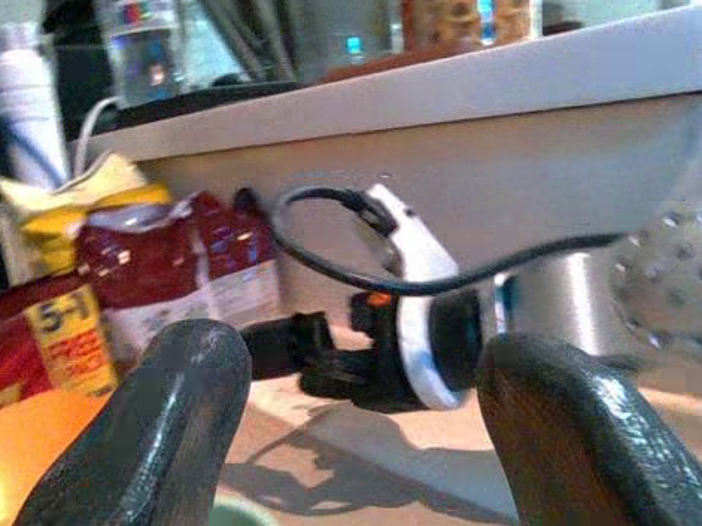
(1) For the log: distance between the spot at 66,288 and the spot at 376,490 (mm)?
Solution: 276 millimeters.
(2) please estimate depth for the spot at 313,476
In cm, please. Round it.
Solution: 37 centimeters.
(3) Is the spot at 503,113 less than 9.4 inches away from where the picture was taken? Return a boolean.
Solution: False
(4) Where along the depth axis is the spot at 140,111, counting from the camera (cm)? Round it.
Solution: 64 centimeters.
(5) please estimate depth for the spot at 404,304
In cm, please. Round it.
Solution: 29 centimeters.
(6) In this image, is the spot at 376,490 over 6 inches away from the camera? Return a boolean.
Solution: True
